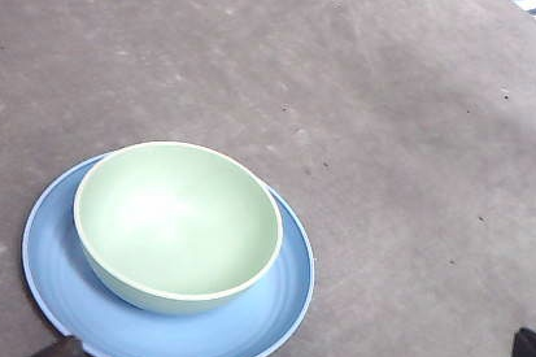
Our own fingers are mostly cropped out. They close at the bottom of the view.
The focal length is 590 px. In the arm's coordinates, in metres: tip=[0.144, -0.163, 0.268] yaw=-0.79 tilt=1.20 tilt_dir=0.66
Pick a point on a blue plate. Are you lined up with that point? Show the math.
Blue plate: at (253, 325)
Spot straight below the gripper: below the picture
Error right in the picture ≈ 0.035 m
Error up in the picture ≈ 0.178 m
Picture right, in the arm's axes = (cos(yaw), sin(yaw)) = (cos(-0.79), sin(-0.79)) = (0.704, -0.710)
Picture up, in the arm's axes = (-sin(yaw), cos(yaw)) = (0.710, 0.704)
Move = error right × picture right + error up × picture up = 0.035 × (0.704, -0.710) + 0.178 × (0.710, 0.704) = (0.151, 0.100) m
Target = tip + move = (0.144, -0.163) + (0.151, 0.100) = (0.295, -0.063) m
Distance to move = √(0.151² + 0.100²) = 0.181 m
Lined up (within 0.02 m)? 0.181 ≥ 0.02, so no
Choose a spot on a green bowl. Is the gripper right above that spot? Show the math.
Green bowl: at (175, 223)
Spot straight below the gripper: below the picture
Error right in the picture ≈ -0.032 m
Error up in the picture ≈ 0.251 m
Picture right, in the arm's axes = (cos(yaw), sin(yaw)) = (cos(-0.79), sin(-0.79)) = (0.704, -0.710)
Picture up, in the arm's axes = (-sin(yaw), cos(yaw)) = (0.710, 0.704)
Move = error right × picture right + error up × picture up = -0.032 × (0.704, -0.710) + 0.251 × (0.710, 0.704) = (0.156, 0.199) m
Target = tip + move = (0.144, -0.163) + (0.156, 0.199) = (0.300, 0.036) m
Distance to move = √(0.156² + 0.199²) = 0.253 m
Lined up (within 0.02 m)? 0.253 ≥ 0.02, so no
